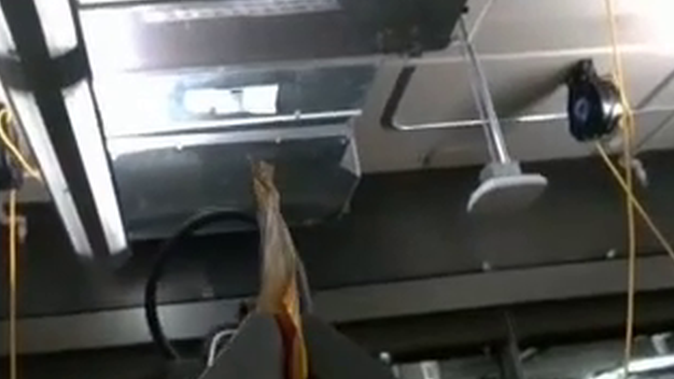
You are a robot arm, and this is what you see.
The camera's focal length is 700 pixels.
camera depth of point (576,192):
173 in
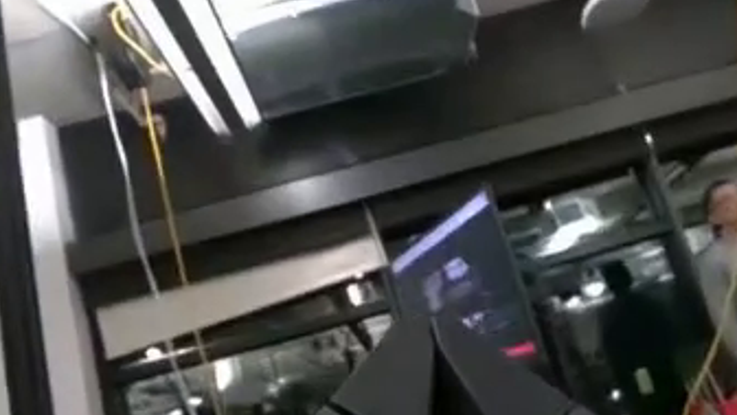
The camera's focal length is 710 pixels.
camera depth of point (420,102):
159 in
